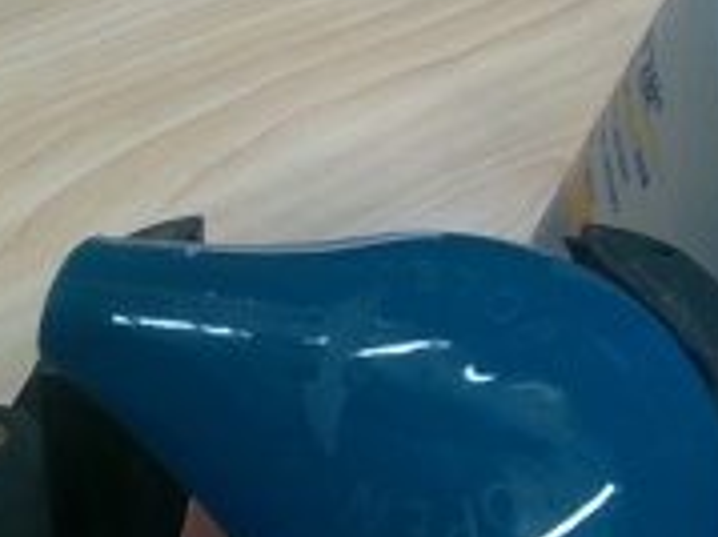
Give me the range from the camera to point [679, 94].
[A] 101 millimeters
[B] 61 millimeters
A
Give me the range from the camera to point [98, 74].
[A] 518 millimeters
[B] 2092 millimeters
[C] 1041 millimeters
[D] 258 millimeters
D
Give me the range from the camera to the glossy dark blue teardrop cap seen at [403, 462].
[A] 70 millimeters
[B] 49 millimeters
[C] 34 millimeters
A
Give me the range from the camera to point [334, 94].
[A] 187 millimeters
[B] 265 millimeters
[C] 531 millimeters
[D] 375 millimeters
B
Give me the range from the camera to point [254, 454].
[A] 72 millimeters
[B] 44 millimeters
A
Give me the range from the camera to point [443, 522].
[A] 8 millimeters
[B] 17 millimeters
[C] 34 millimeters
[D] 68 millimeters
D
